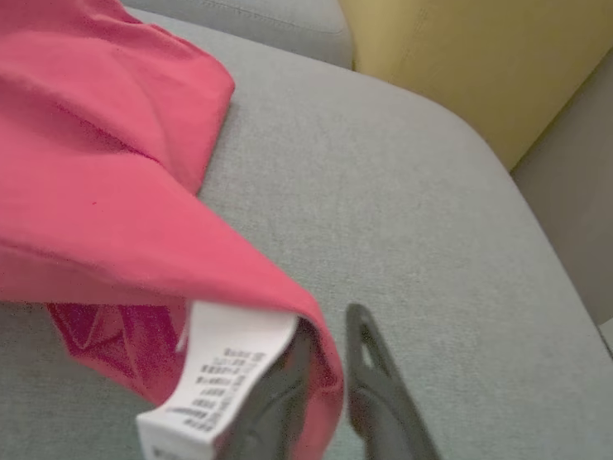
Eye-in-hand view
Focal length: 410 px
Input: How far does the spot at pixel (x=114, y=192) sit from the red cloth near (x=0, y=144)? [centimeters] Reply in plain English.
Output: The distance separating the red cloth near (x=0, y=144) and the spot at pixel (x=114, y=192) is roughly 6.8 cm.
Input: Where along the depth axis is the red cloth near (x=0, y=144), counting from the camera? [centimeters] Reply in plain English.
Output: The red cloth near (x=0, y=144) appears at a camera distance of 20.2 cm.
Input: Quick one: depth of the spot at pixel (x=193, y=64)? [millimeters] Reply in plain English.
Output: The z-distance from the camera to the spot at pixel (x=193, y=64) is 314 mm.
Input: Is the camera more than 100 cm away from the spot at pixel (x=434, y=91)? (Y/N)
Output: N
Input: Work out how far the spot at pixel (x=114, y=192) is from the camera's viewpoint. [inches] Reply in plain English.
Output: The distance from the camera to the spot at pixel (x=114, y=192) is 7.2 in.
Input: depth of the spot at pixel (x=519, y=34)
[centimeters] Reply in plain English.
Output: Along the camera's viewing axis, the spot at pixel (x=519, y=34) is 56.2 cm out.
